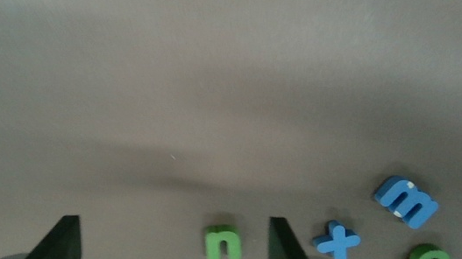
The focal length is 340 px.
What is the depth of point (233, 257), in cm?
22.9
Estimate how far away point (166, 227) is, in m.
0.233
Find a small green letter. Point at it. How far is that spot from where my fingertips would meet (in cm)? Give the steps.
Where the fingertips would meet: at (174, 237), depth ~ 16.4 cm
Small green letter: at (216, 234), depth ~ 22.7 cm
Ahead = object depth - fingertip depth = 22.7 - 16.4 = 6.3 cm
Right of the fingertips ~ 2.5 cm
Down from the fingertips ~ 2.2 cm
Distance = sqrt(ahead**2 + right**2 + down**2) = sqrt(6.3**2 + 2.5**2 + 2.2**2) = 7.1 cm
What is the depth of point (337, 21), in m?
0.203
